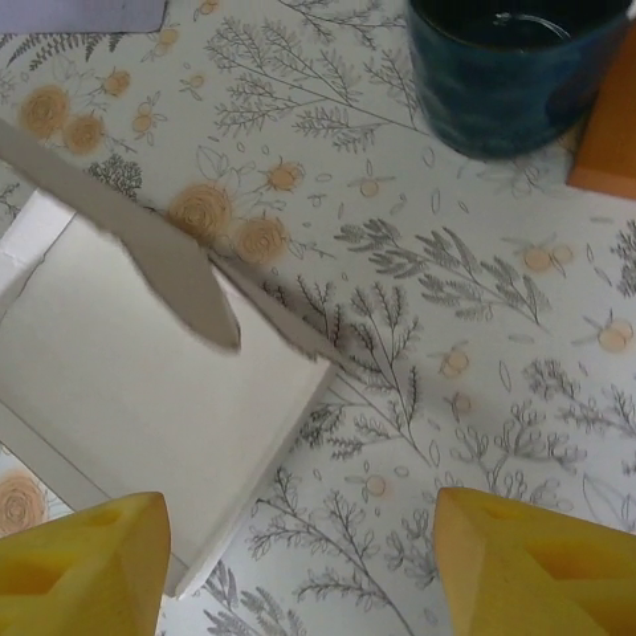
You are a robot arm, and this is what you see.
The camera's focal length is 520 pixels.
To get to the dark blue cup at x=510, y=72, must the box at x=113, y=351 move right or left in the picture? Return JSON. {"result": "right"}
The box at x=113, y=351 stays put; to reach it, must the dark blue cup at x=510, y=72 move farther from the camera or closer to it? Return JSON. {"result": "farther"}
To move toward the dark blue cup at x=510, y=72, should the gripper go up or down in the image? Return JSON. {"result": "up"}
